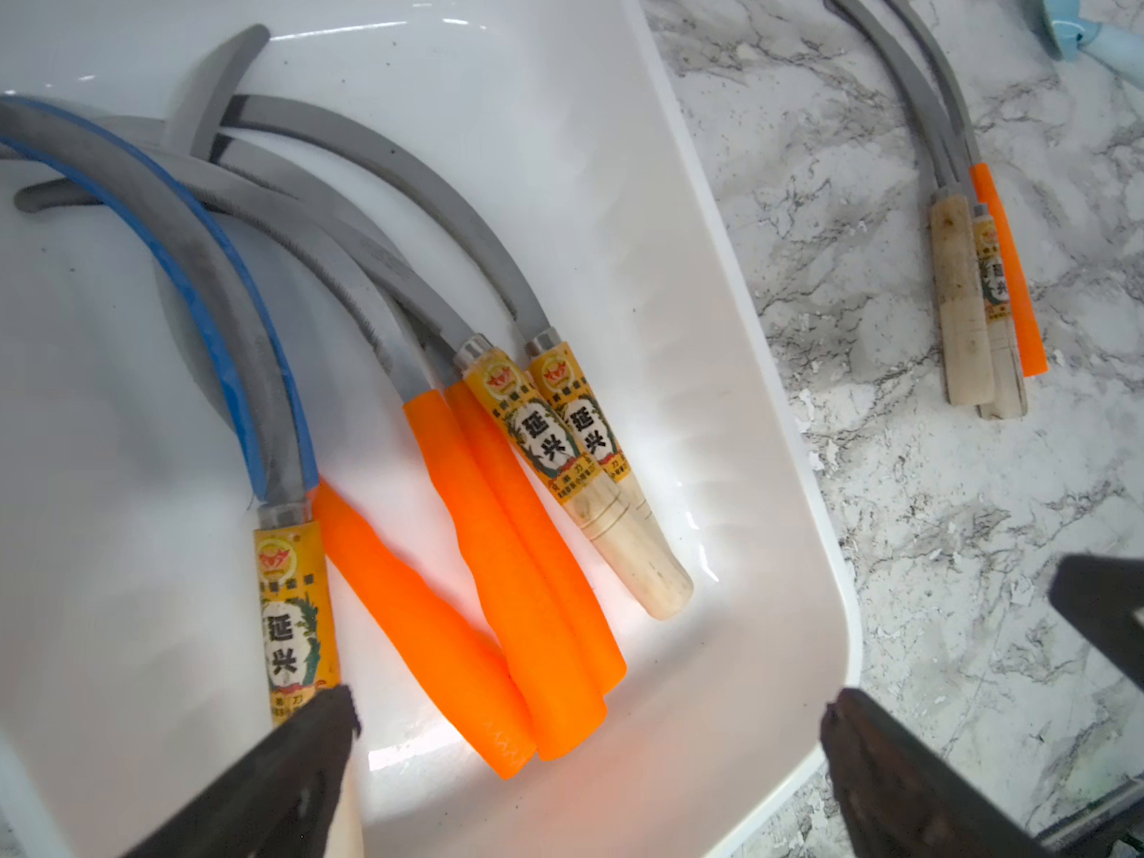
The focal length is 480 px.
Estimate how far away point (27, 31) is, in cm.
16.7
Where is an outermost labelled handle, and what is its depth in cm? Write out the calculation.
Position in the image: (986, 191)
Opposite edges: (981, 162), (1037, 375)
Apparent size = sqrt((1037 - 981)^2 + (375 - 162)^2) = 220 px
Real size: about 14.5 cm
Distance from the camera = focal length * real size / apparent size = 480 * 14.5 / 220 = 31.6 cm
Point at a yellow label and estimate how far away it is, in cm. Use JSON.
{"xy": [295, 620], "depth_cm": 16.9}
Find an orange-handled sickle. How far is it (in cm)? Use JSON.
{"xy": [457, 666], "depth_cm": 18.9}
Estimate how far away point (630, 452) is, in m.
0.247
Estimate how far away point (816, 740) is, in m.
0.080
